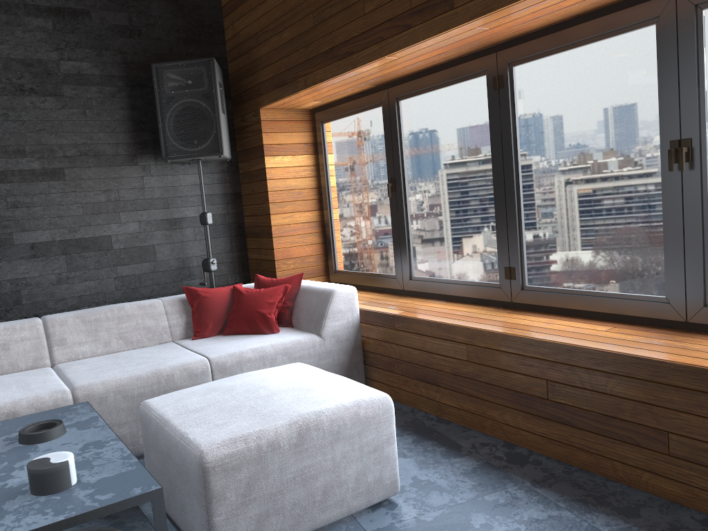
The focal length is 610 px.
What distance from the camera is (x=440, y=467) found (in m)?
2.71

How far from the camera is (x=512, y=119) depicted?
323 centimetres

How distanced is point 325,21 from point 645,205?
2171mm

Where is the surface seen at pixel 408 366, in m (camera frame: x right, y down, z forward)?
(0.31, 0.58, 3.49)

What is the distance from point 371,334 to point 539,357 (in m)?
1.28

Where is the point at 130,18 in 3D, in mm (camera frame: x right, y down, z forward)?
(-1665, -1830, 4563)

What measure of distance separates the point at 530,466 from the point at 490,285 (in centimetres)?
115

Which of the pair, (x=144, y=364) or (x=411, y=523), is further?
(x=144, y=364)

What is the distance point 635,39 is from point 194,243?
3453 mm

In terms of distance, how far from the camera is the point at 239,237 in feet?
16.8

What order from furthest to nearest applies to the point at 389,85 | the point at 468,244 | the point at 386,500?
the point at 389,85 → the point at 468,244 → the point at 386,500

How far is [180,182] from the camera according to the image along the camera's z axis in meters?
4.82

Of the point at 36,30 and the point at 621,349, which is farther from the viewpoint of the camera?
the point at 36,30

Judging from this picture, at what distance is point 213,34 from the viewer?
493cm

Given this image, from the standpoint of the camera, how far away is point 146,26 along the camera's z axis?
463 centimetres

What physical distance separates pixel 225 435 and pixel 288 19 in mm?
2992

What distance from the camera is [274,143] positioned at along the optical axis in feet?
15.4

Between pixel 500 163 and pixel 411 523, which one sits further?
pixel 500 163

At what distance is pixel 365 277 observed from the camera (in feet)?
14.9

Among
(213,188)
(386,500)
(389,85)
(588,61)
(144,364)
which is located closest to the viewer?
(386,500)

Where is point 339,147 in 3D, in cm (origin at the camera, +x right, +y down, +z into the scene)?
(-11, -88, 465)

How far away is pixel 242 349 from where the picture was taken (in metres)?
3.41

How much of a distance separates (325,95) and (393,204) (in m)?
0.93
